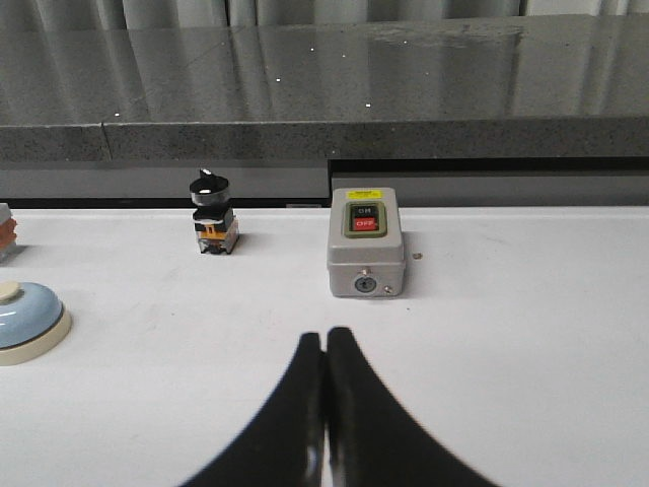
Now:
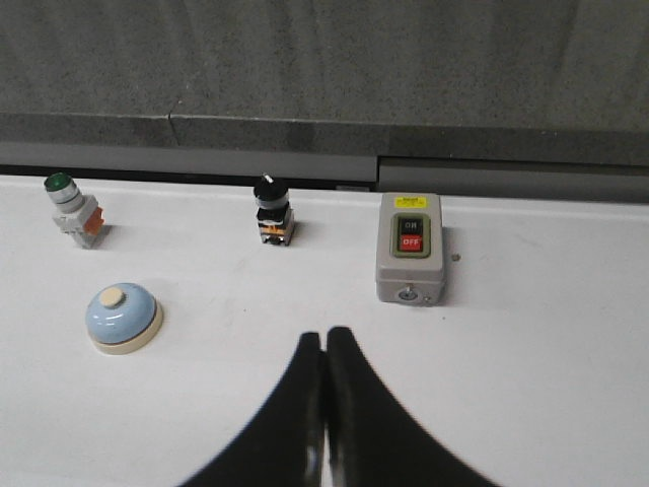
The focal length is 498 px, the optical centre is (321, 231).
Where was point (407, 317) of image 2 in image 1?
[366, 310]
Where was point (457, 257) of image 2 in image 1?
[419, 255]
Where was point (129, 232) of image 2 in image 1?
[45, 251]
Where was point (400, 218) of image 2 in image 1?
[352, 206]
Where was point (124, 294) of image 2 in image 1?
[21, 290]
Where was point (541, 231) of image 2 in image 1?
[505, 231]
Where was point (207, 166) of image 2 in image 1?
[144, 189]
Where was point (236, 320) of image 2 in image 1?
[162, 324]
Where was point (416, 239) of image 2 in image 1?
[370, 221]
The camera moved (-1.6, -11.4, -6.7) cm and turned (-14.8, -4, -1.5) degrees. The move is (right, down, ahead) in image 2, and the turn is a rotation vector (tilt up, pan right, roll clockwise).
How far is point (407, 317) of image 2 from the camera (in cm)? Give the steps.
Match in image 1: (366, 310)
Lens distortion: small
Corrected for the turn = (366, 310) rotated by (14.8, 4, 1.5) degrees = (401, 182)
Disparity in y = 182 - 317 = -135 px
Pixels from centre = 182 - 231 = -49 px
Depth = (focal length * move down - pixels from centre * move ahead) / disparity = (498 * (-11.4) - (-49) * (-6.7)) / (-135) = (-5677.2 - 328.3) / (-135) = -6005.5 / (-135) = 44.5 cm
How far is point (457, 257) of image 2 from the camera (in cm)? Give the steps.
Match in image 1: (419, 255)
Lens distortion: small
Corrected for the turn = (419, 255) rotated by (14.8, 4, 1.5) degrees = (459, 127)
Disparity in y = 127 - 257 = -130 px
Pixels from centre = 127 - 231 = -104 px
Depth = (focal length * move down - pixels from centre * move ahead) / disparity = (498 * (-11.4) - (-104) * (-6.7)) / (-130) = (-5677.2 - 696.8) / (-130) = -6374 / (-130) = 49.0 cm
